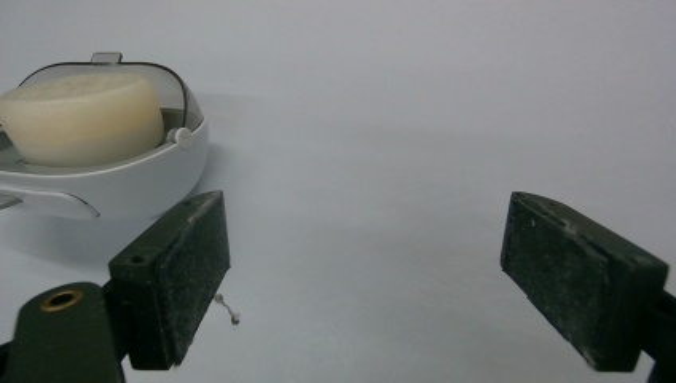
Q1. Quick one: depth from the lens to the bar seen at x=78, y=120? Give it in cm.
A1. ~15.0 centimeters

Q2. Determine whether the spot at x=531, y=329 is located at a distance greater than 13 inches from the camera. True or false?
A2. false

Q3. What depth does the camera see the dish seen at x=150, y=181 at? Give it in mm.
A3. ~156 millimeters

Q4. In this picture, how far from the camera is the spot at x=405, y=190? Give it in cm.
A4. ~18.0 centimeters

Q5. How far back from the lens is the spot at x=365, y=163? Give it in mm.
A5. ~194 millimeters

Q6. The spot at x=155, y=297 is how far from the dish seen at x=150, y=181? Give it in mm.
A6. ~108 millimeters

